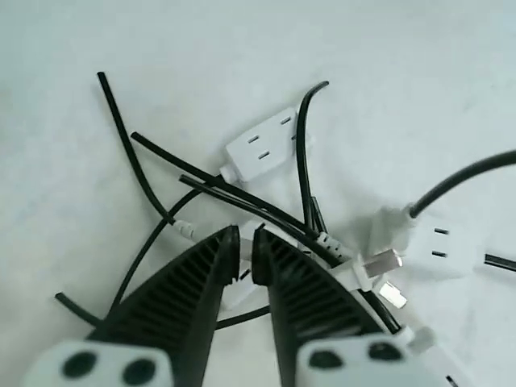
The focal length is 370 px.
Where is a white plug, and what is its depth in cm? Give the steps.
Pixel: (266, 147)
Edges: (221, 172), (295, 130)
Apparent size = √((295 − 221)² + (172 − 130)²) = 85 px
True size ≈ 5.0 cm
Depth = focal length × true size ÷ apparent size = 370 × 5.0 ÷ 85 = 21.8 cm
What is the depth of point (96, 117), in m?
0.25
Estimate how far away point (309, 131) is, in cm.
23.4
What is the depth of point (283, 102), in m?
0.24
